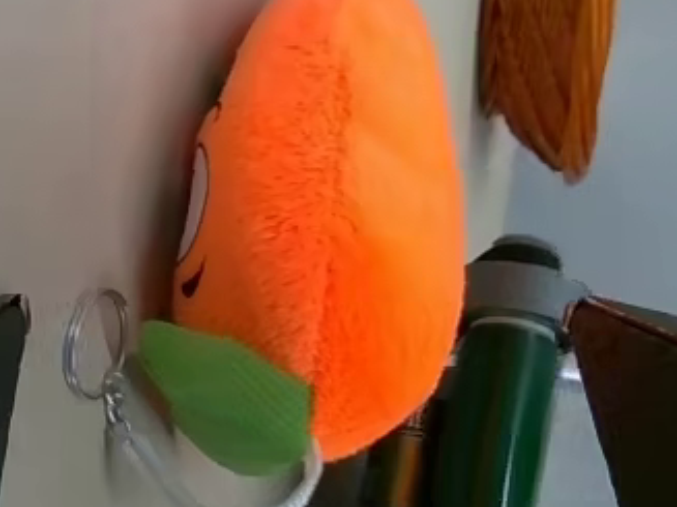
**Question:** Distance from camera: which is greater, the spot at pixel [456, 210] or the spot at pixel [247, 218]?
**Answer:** The spot at pixel [456, 210] is the more distant one.

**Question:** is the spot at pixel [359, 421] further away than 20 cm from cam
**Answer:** no

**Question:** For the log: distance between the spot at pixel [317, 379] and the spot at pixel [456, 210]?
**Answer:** Close to 4.0 cm.

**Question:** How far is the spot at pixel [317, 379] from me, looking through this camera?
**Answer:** 12.5 cm or so.

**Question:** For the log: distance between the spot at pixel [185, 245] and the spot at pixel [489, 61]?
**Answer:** ~41.4 cm

